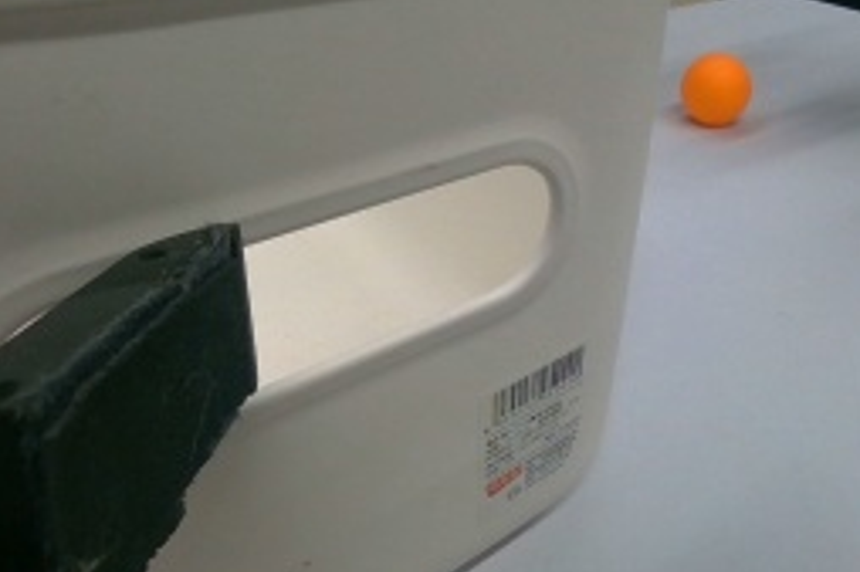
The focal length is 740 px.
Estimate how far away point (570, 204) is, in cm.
15.2
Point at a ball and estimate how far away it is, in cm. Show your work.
Pixel: (716, 89)
Edge pixels: (717, 52), (717, 126)
Apparent size = 126 - 52 = 74 px
True size: about 4.3 cm
Depth = focal length * true size / apparent size = 740 * 4.3 / 74 = 43.0 cm
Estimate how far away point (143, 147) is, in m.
0.094
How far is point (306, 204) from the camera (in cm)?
11.2
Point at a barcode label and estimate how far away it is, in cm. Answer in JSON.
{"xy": [533, 424], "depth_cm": 17.7}
